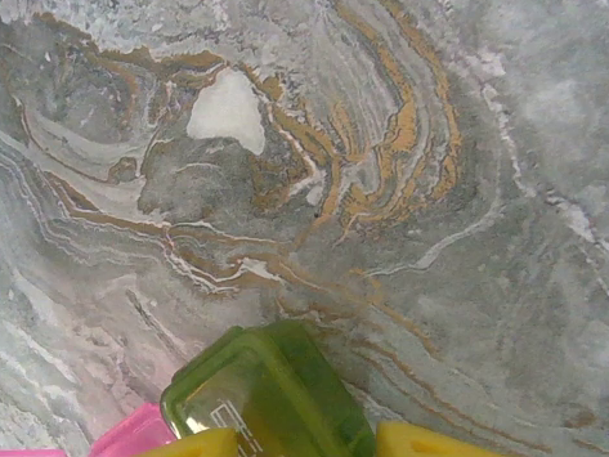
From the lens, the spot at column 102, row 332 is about 14 centimetres away.
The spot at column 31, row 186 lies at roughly 14 centimetres from the camera.
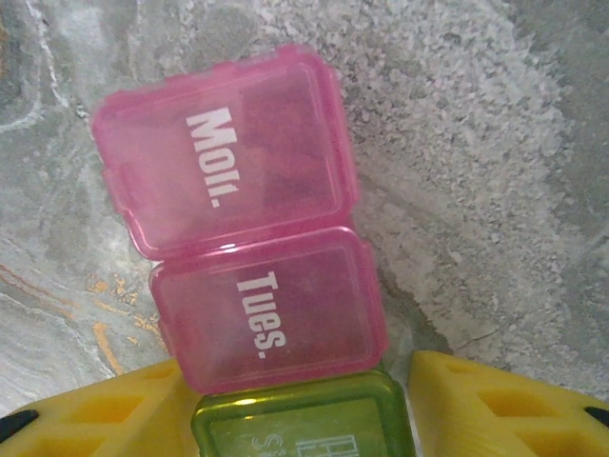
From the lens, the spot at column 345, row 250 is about 6 centimetres away.
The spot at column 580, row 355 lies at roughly 9 centimetres from the camera.
